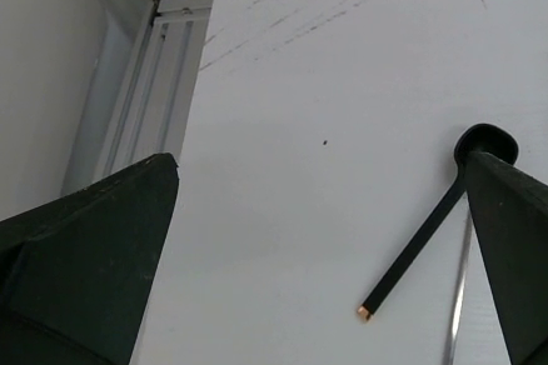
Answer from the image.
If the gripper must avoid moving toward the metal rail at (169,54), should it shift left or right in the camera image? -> right
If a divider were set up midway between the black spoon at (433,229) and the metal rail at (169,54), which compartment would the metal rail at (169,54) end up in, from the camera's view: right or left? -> left
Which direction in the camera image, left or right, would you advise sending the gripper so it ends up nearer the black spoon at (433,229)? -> right
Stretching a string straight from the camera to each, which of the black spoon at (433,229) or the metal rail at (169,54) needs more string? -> the metal rail
